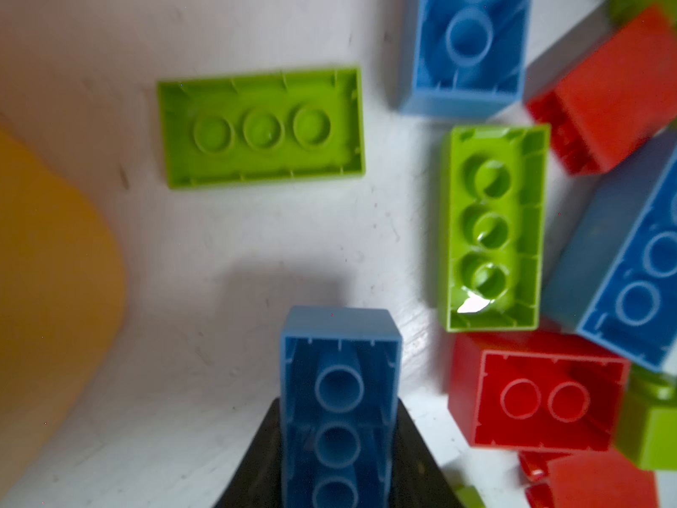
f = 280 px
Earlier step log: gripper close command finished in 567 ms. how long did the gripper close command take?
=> It took 567 ms.
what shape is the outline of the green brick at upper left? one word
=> Rectangle
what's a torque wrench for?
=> It tightens a bolt or nut to a specific torque.
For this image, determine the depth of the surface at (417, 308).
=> 11.3 centimeters.
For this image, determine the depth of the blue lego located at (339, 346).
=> 8.2 centimeters.
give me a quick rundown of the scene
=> Toy building bricks in blue, green and red are scattered on a whitish surface, mostly toward the right, and several show their hollow undersides. A blue brick is at the bottom between dark gripper fingers. A large, blurry orange-yellow object fills part of the left edge.
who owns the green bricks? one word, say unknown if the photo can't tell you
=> Unknown
